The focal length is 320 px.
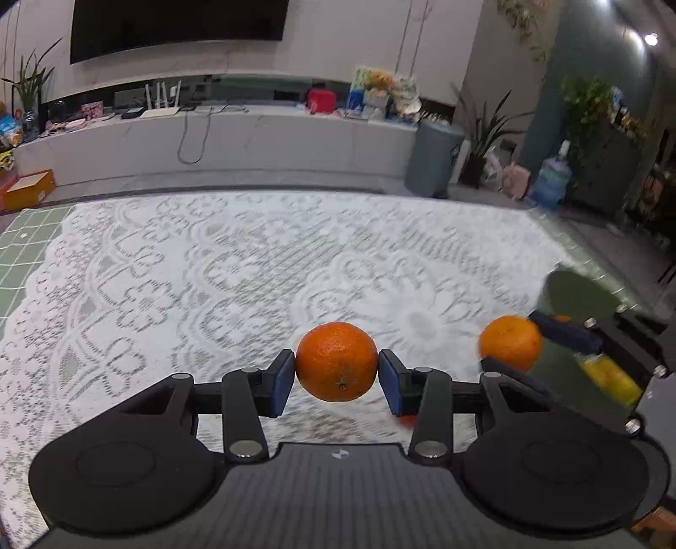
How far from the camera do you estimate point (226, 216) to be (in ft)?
1.32

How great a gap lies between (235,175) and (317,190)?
0.43 metres

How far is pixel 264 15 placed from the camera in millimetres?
1122

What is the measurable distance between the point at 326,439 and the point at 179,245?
0.890 feet

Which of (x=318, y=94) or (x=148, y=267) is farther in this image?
(x=318, y=94)

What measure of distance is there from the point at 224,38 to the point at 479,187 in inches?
72.07

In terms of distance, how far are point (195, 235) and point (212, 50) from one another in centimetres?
153.6

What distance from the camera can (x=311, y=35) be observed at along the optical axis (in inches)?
51.80

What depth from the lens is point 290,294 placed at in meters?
0.31

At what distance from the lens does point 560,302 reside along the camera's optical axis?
0.31 m

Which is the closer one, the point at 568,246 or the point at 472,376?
the point at 472,376

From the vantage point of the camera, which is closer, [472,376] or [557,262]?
[472,376]

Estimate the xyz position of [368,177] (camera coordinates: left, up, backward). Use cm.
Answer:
(-16.3, 59.1, -170.3)

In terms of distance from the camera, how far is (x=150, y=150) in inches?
50.55

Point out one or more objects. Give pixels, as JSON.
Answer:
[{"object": "lace cloth", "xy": [211, 275]}]

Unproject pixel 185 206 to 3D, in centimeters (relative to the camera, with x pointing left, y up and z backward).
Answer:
(22.0, 10.8, -40.5)

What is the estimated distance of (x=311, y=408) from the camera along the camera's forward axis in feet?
0.72

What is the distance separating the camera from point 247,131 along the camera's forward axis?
138.8cm
